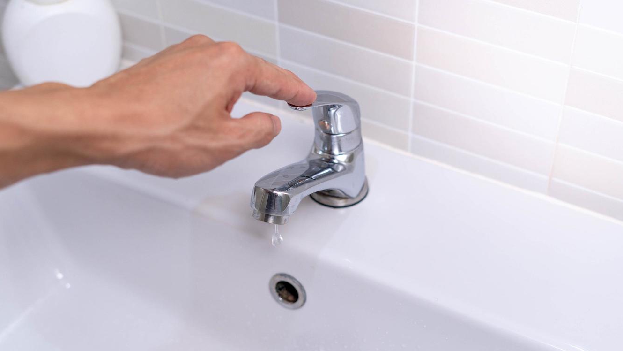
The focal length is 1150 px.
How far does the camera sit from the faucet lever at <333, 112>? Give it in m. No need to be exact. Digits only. 0.91
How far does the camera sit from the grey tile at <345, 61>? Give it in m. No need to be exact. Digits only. 0.99
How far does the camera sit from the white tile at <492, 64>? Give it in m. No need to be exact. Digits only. 0.91
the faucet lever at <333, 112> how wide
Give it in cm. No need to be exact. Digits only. 3
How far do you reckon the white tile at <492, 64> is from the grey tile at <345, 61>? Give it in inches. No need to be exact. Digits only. 5
